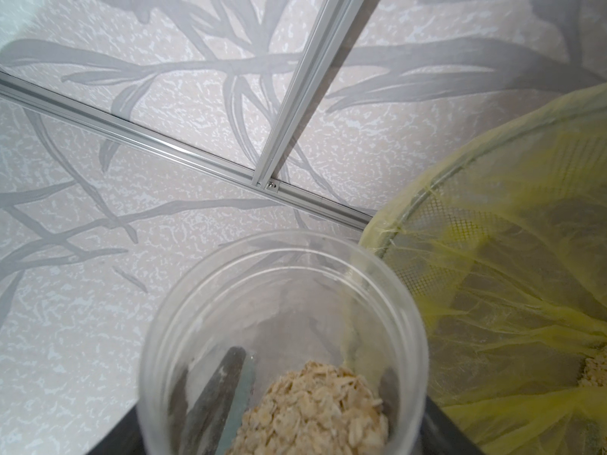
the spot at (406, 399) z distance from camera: 7.9 cm
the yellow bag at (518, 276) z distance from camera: 24.5 cm
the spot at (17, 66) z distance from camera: 39.3 cm
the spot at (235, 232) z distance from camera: 53.0 cm
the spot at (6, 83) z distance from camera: 41.5 cm
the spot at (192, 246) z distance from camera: 49.1 cm
